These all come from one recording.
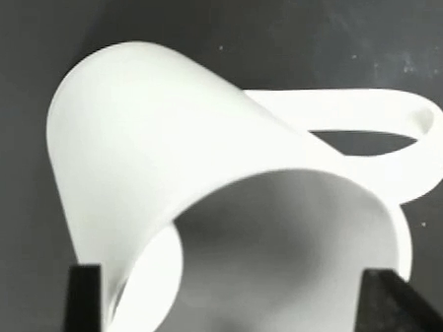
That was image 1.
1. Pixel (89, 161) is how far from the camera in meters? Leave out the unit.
0.218
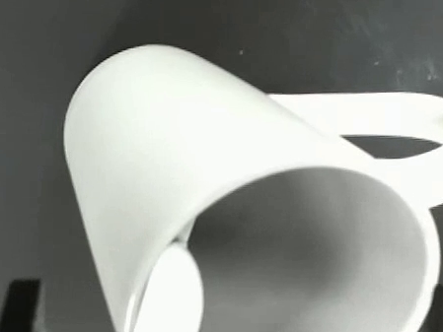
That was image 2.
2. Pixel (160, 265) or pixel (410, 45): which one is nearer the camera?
pixel (160, 265)
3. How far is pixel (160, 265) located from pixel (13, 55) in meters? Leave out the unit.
0.125
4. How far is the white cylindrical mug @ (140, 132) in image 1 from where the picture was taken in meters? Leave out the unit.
0.204
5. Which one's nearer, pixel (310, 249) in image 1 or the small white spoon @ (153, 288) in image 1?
small white spoon @ (153, 288) in image 1
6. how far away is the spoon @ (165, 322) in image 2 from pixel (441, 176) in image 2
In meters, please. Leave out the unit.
0.091
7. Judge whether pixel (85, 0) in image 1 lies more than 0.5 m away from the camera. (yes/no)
No
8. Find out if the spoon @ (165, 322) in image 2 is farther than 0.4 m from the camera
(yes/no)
No
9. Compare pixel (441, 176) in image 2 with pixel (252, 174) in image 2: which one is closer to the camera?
pixel (252, 174) in image 2
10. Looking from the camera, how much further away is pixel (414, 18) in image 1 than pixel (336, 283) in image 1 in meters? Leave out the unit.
0.106
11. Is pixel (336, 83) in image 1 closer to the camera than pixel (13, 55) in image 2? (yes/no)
No
